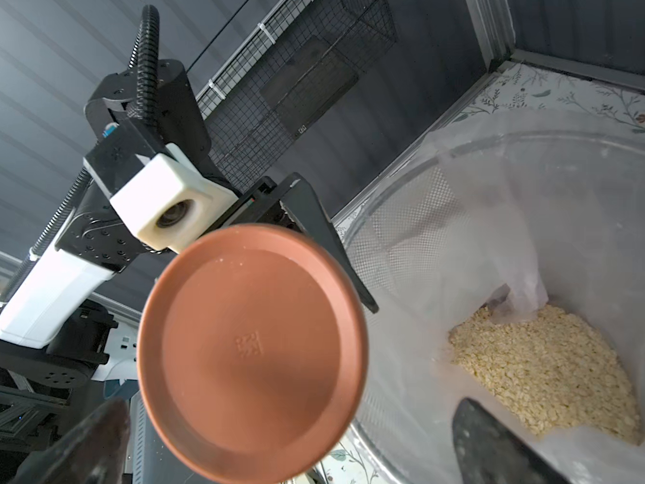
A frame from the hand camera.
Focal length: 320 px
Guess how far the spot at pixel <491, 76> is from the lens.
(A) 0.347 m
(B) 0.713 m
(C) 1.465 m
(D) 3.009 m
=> (B) 0.713 m
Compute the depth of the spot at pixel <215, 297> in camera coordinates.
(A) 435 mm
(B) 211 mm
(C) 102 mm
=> (C) 102 mm
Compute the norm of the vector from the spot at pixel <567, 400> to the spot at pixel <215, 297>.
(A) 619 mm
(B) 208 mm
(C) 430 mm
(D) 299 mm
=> (C) 430 mm
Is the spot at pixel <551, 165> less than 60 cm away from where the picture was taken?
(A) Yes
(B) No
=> (A) Yes
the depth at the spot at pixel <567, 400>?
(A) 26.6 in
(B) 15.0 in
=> (B) 15.0 in
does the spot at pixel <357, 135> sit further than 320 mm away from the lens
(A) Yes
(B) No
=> (A) Yes
